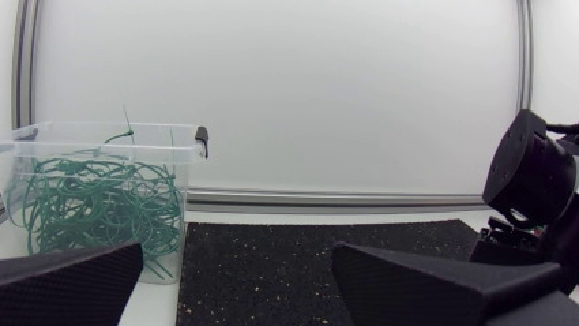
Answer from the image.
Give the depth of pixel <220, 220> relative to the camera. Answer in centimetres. 54.4cm
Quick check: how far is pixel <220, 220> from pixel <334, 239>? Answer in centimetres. 20.7cm
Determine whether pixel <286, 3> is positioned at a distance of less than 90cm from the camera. yes
